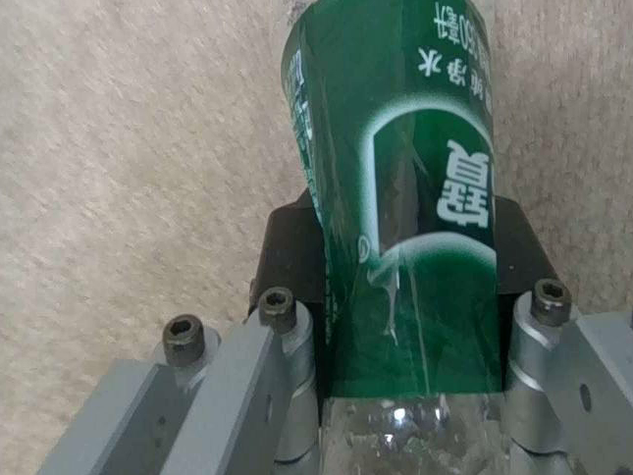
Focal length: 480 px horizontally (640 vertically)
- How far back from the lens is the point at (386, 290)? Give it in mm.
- Estimated at 94 mm.
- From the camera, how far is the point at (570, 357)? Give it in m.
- Estimated at 0.081 m.
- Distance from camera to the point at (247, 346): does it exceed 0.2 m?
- No
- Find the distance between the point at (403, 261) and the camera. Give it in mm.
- Close to 93 mm.
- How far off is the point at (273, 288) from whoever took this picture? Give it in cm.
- 9.9 cm.
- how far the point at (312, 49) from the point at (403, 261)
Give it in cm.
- Just about 4.4 cm.
